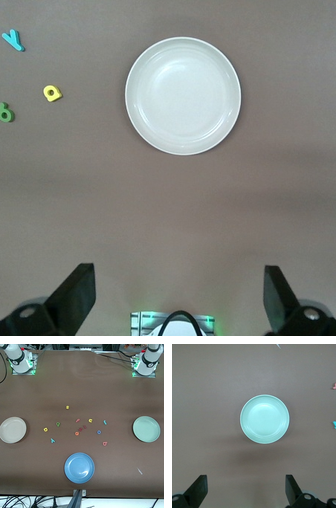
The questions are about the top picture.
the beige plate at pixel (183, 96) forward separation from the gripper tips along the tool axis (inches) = 14.5
